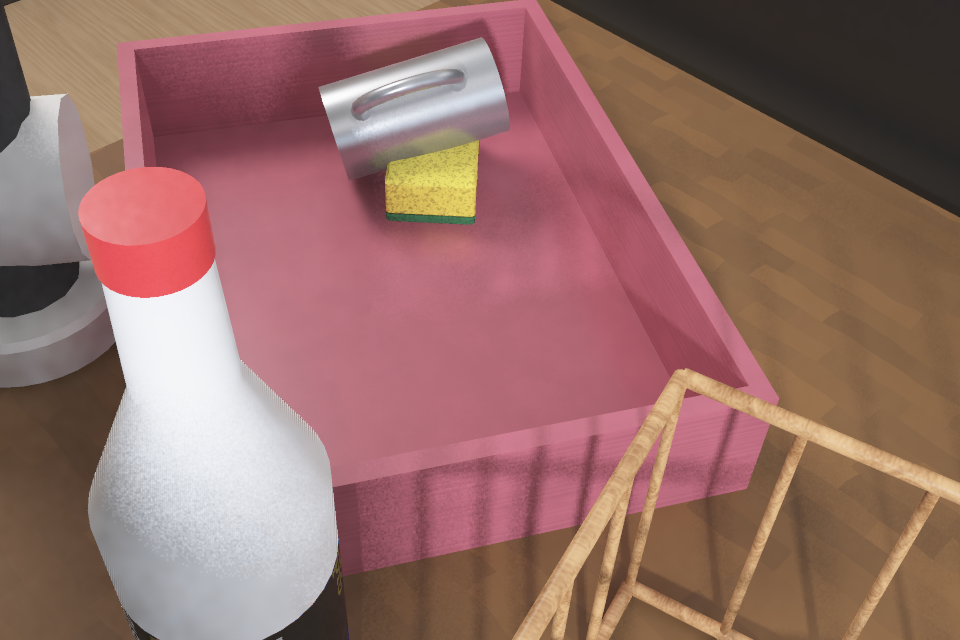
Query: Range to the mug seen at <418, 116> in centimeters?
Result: 69 cm
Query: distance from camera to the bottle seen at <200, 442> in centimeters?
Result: 30 cm
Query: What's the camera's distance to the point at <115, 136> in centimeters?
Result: 183 cm
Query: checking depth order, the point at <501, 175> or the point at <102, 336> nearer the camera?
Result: the point at <102, 336>
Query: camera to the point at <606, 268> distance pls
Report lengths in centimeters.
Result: 69 cm
